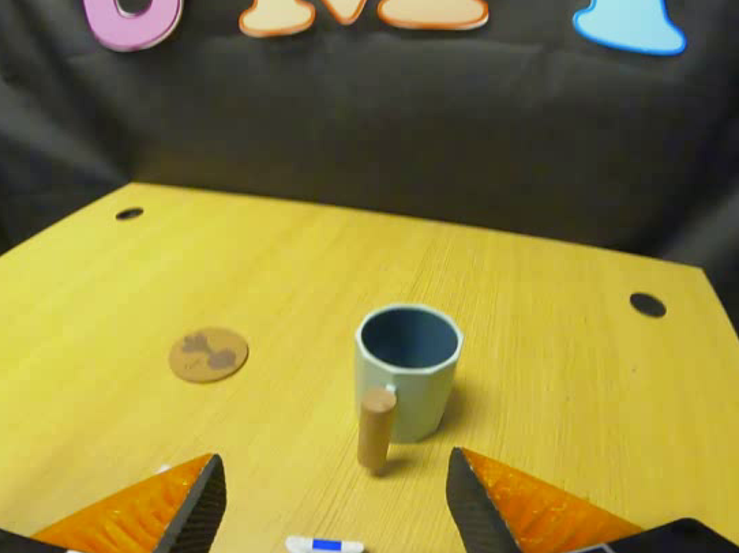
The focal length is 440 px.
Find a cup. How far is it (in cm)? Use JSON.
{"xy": [405, 337], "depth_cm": 35.1}
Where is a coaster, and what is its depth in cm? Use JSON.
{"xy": [205, 357], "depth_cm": 42.0}
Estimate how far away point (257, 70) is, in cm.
60.6
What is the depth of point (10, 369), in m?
0.37
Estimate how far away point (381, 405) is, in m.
0.25
